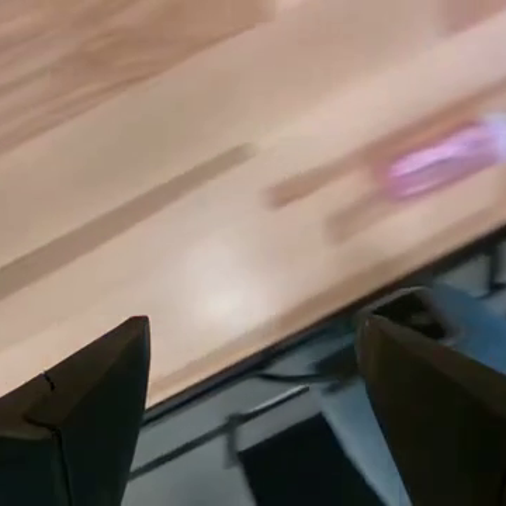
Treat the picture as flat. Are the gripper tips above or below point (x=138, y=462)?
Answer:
above
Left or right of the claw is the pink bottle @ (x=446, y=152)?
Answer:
right
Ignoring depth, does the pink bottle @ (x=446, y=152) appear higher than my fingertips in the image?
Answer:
yes
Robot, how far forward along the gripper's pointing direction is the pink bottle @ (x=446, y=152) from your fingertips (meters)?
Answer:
approximately 0.142 meters
